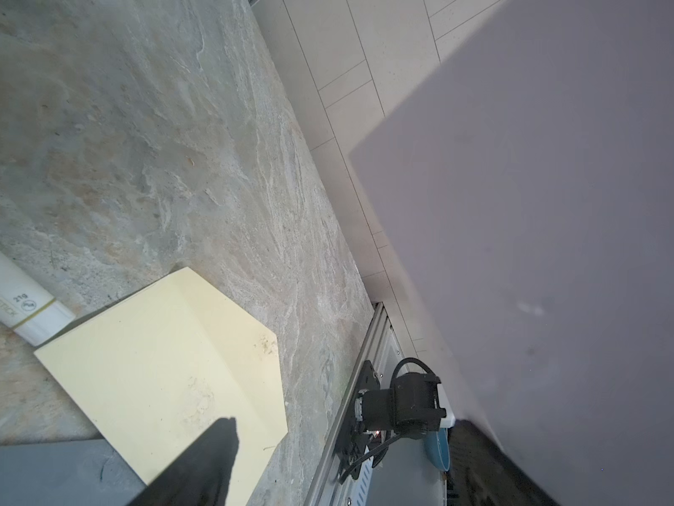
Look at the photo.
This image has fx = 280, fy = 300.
The real-world distance between pixel (211, 237) and pixel (280, 434) is approximately 24 cm.
Between pixel (27, 276) and pixel (305, 441), the greater distance from the camera belongs to pixel (305, 441).
Pixel (177, 383) has a depth from the camera of 25 cm.
Pixel (130, 34) lies at roughly 33 cm from the camera.
